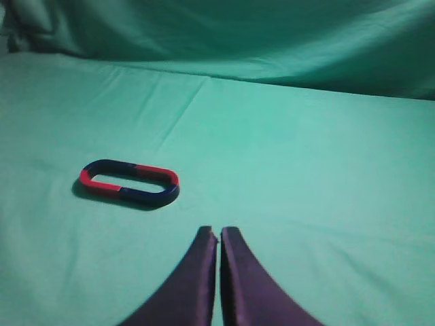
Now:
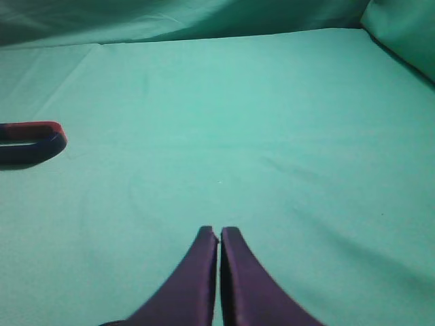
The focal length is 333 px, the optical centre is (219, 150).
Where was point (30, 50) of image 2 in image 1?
[152, 73]
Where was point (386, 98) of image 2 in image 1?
out of view
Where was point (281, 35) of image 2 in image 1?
[385, 100]
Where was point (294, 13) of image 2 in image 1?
[404, 79]
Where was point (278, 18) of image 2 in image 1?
[385, 81]
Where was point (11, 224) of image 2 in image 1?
[138, 263]
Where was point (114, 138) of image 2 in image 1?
[217, 194]
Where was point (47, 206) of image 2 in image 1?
[163, 253]
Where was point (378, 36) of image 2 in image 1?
out of view
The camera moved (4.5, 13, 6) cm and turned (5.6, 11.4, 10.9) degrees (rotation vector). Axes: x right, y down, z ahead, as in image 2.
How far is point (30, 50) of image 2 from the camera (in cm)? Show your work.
In image 1: (152, 73)
Lens distortion: small
With the camera's turn undone = (152, 73) rotated by (-5.6, -11.4, -10.9) degrees = (70, 124)
Disparity in y = 124 − 50 = 74 px
Pixels from centre = 124 − 150 = -26 px
Depth = (focal length × move down − pixels from centre × move ahead) ÷ disparity = (333 × 13 − (-26) × 6) ÷ 74 = (4329 − (-156)) ÷ 74 = 4485 ÷ 74 = 60.6 cm
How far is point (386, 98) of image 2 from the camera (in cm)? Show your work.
In image 1: out of view, so can't triangulate
Depth by eye ≈ 41.3 cm
